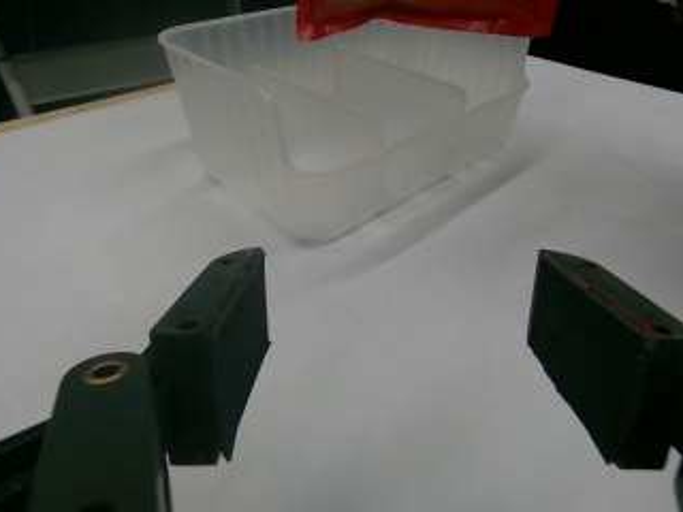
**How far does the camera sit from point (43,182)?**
It's about 323 millimetres away.

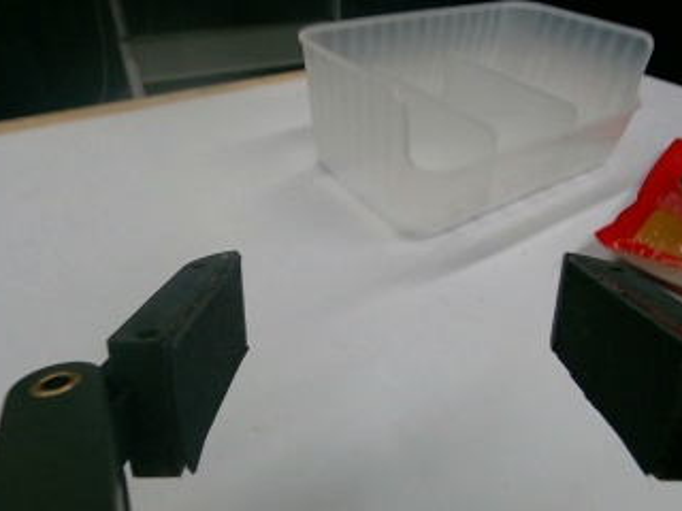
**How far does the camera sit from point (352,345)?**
It's about 227 millimetres away.

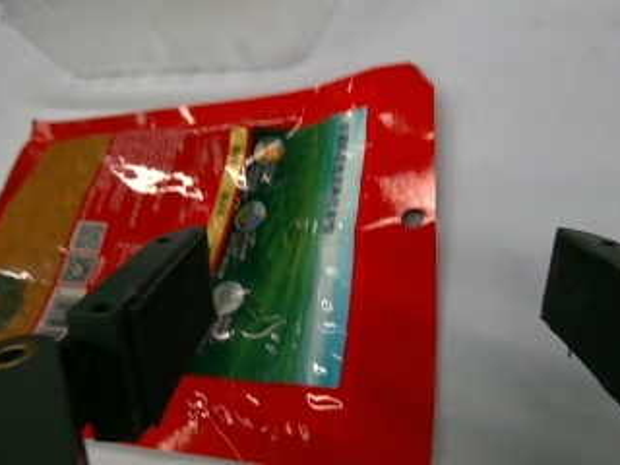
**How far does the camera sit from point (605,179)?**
It's about 131 millimetres away.

